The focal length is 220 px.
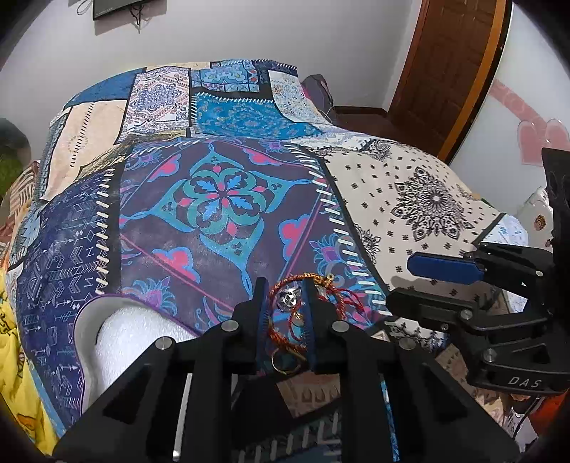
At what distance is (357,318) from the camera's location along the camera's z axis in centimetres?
14.4

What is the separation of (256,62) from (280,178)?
0.59m

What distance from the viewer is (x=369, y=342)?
6.7 cm

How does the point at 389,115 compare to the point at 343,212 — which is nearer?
the point at 343,212

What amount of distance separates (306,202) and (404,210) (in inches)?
4.48

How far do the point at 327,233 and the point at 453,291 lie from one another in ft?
0.42

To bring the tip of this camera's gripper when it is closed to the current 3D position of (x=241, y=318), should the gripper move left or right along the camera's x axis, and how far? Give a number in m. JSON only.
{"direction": "left", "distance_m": 0.019}

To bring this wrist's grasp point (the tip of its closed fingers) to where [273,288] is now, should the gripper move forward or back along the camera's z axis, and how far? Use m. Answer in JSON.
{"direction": "forward", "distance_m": 0.021}

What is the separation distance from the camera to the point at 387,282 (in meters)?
0.17

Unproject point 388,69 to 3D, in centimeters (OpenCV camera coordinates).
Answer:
(93.5, -146.7, 144.6)

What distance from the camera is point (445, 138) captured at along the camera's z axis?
4.245ft

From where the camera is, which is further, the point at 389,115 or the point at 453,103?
the point at 389,115

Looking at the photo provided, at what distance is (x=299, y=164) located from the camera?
211 millimetres

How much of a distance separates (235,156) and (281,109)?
40.3 centimetres

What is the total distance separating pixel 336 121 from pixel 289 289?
1383 millimetres

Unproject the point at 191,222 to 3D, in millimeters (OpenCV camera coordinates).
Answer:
(-72, -5, 156)

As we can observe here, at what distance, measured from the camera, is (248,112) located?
46.8 centimetres

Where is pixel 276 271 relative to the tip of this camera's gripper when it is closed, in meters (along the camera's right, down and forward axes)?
(-0.006, -0.004, 0.027)

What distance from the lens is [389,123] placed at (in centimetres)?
181.9

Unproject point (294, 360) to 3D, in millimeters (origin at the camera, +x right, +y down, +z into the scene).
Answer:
(5, 84, 121)

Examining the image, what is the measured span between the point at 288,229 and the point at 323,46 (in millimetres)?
1625

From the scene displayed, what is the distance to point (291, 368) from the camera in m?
0.12

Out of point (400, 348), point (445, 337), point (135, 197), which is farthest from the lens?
point (135, 197)

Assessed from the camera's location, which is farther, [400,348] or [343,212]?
[343,212]

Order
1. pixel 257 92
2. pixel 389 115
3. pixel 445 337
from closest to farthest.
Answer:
1. pixel 445 337
2. pixel 257 92
3. pixel 389 115

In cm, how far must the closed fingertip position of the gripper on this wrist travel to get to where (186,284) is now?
7.0

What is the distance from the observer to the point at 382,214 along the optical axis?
0.21 m
